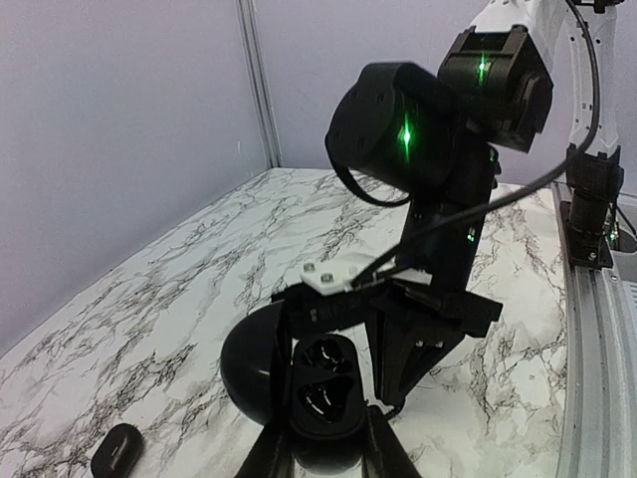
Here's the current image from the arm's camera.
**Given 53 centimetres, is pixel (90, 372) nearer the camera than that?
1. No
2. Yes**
2

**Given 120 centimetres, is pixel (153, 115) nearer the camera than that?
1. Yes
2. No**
1

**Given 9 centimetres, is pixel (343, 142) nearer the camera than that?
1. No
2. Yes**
1

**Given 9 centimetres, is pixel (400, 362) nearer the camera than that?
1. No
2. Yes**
1

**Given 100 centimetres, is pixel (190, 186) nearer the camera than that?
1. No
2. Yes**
2

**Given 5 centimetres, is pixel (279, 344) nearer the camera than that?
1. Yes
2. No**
2

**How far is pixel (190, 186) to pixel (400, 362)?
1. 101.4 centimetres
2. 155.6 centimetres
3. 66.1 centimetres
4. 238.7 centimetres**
3

